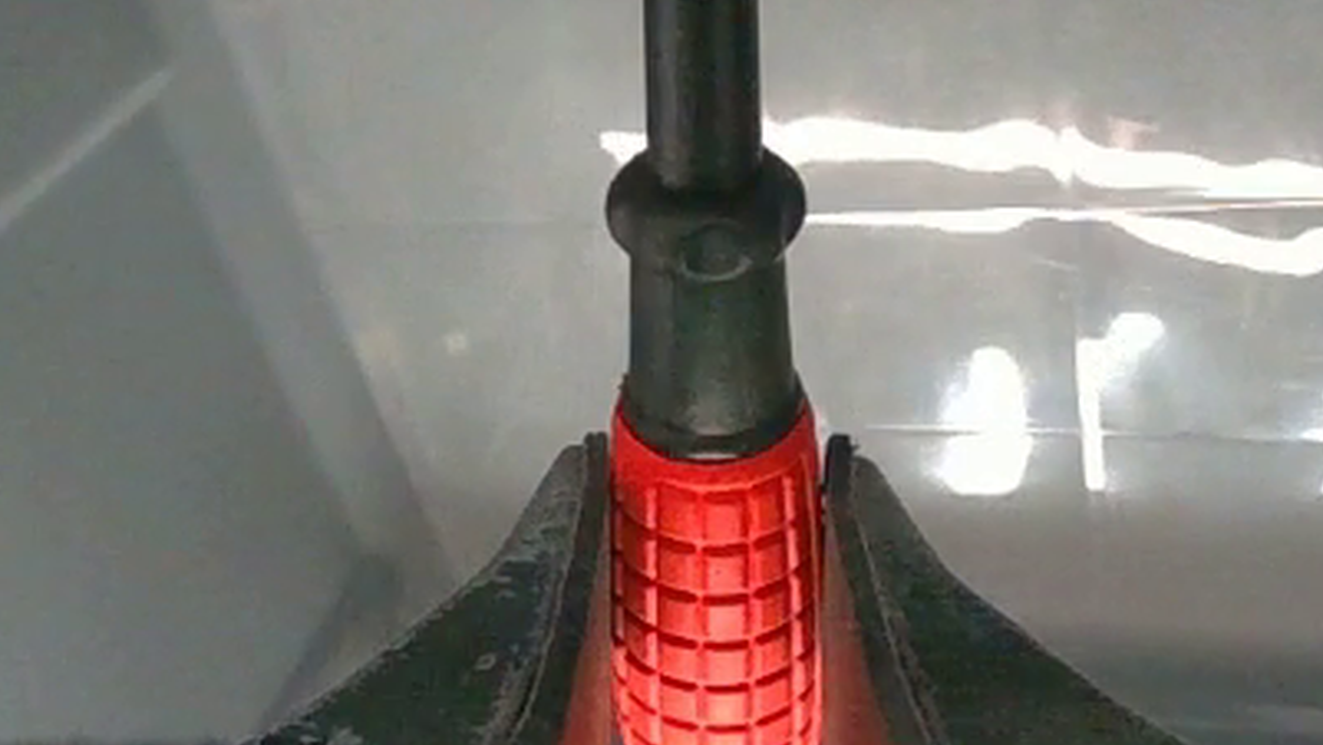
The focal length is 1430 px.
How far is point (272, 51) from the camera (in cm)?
25.7
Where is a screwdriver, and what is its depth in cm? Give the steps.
Location: (714, 426)
Edges: (614, 180), (796, 178)
Span in the image = √((796 − 614)² + (180 − 178)²) = 182 px
Physical span ≈ 1.5 cm
Distance = focal length × physical span / span in the image = 1430 × 1.5 / 182 = 11.8 cm
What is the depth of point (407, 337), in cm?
29.3
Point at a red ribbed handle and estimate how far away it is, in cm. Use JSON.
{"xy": [714, 519], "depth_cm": 12.2}
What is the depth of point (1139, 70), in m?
0.22
